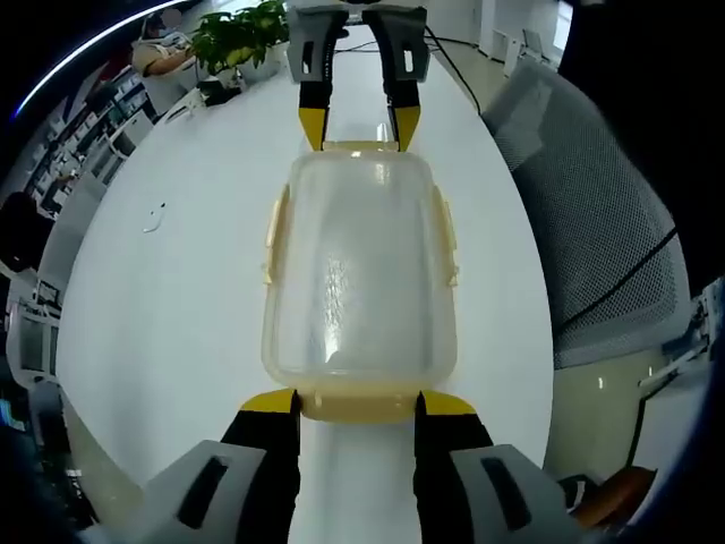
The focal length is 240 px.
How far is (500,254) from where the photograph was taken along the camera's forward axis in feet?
0.744

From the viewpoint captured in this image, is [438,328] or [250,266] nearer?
[438,328]

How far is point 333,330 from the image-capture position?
0.124 m

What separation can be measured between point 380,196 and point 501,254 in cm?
16.3

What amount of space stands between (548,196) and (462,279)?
19.9 centimetres

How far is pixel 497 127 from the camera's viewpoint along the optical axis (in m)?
0.320

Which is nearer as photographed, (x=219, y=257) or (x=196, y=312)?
(x=196, y=312)

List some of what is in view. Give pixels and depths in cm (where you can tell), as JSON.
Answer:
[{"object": "potted plant", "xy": [232, 32]}, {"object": "pale yellow latch", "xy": [359, 402], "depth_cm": 10.5}, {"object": "grey mesh chair", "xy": [600, 215]}, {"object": "white table", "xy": [170, 306], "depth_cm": 24.2}, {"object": "side latches", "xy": [272, 236], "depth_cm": 13.4}]

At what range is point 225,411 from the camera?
19.0cm

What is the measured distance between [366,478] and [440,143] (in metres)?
0.421

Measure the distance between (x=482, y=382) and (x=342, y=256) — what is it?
167 millimetres

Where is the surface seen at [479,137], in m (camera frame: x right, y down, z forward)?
(0.197, -0.232, 0.305)

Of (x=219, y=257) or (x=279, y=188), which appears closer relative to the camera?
(x=219, y=257)

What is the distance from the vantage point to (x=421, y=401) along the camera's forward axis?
0.093 metres

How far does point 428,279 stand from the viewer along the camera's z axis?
13.2cm

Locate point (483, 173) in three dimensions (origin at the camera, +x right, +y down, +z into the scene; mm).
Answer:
(169, -144, 272)

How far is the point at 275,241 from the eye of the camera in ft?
0.442

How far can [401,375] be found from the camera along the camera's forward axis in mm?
116
